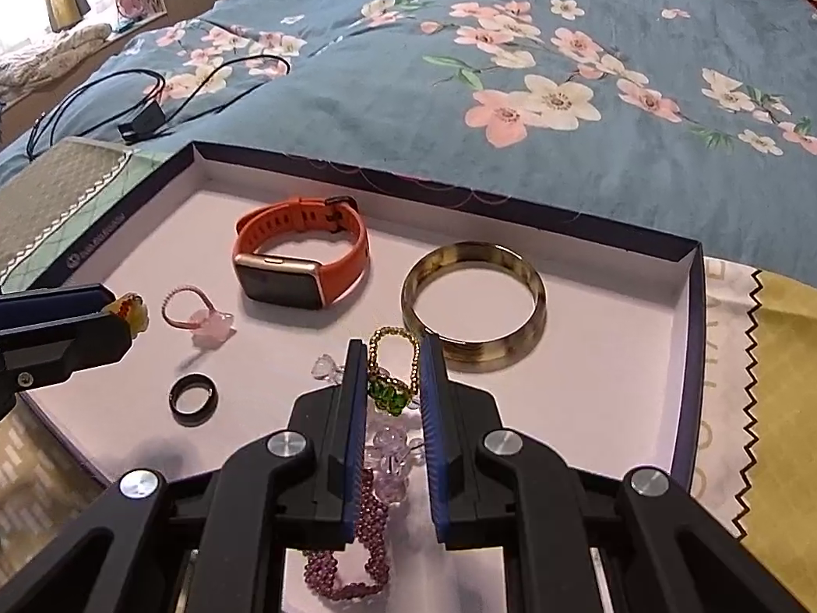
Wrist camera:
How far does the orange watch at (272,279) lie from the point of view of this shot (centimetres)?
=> 20.8 cm
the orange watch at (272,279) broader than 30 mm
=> yes
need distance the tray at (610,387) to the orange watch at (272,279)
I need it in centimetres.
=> 15.0 cm
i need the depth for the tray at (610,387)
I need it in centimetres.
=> 16.7 cm
